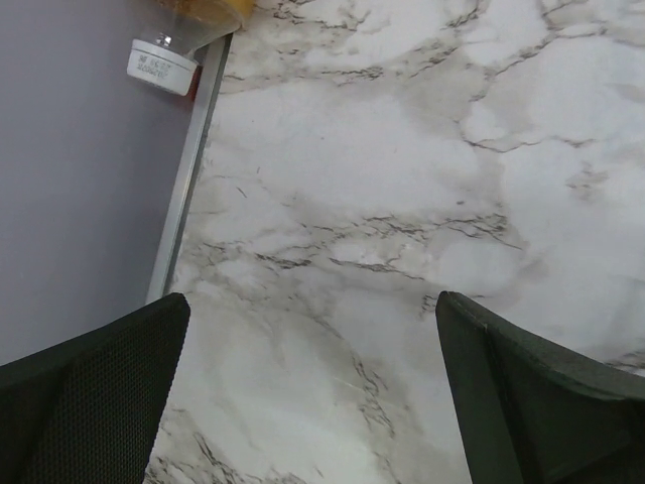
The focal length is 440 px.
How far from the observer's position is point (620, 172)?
185mm

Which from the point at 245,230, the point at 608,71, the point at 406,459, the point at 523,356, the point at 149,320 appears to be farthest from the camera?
the point at 245,230

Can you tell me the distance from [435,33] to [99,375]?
0.201m

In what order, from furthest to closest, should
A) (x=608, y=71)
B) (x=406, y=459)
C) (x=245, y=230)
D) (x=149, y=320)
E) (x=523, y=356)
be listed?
(x=245, y=230) > (x=406, y=459) > (x=608, y=71) > (x=149, y=320) > (x=523, y=356)

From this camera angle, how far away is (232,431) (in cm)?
23.9

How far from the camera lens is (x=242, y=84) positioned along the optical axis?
0.785 ft

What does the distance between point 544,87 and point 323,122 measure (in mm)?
105

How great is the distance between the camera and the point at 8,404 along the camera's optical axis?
6.7 centimetres

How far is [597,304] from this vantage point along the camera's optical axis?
0.615 feet

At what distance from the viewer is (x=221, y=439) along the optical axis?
0.241 m

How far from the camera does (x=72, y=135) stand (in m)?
0.218

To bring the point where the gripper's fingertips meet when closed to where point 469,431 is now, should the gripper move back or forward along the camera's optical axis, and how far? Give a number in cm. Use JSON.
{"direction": "back", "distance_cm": 3.2}

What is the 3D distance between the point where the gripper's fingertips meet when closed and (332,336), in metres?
0.079

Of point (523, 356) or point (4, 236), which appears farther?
point (4, 236)

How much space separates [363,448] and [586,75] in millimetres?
204

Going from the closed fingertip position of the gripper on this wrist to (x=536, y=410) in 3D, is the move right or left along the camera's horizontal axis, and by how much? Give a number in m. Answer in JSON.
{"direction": "right", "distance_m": 0.044}

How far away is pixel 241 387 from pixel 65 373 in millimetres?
165

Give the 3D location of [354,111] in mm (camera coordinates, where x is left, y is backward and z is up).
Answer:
(-16, -221, 66)

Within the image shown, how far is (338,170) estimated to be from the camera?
0.731 feet

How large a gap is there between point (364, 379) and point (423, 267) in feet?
0.208

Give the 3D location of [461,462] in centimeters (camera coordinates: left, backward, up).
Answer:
(-6.6, -20.3, -10.5)

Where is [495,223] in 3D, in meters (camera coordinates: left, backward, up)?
(-0.080, -0.200, 0.009)

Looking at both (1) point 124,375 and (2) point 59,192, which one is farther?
(2) point 59,192

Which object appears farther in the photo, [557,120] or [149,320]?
[557,120]

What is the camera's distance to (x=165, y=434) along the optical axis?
25.1 centimetres

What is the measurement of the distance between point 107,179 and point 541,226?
0.226 meters

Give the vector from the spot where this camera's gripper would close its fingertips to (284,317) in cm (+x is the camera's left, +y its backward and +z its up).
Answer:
(1.6, -8.1, -1.9)
